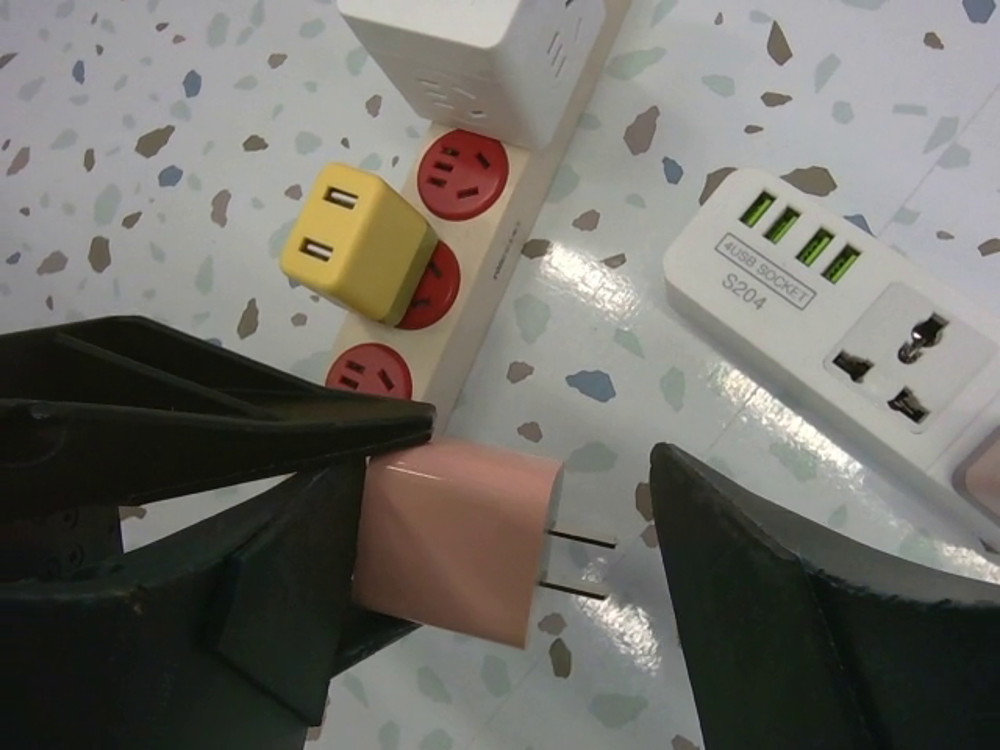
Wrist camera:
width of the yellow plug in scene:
0.05m
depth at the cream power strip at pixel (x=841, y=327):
0.19m
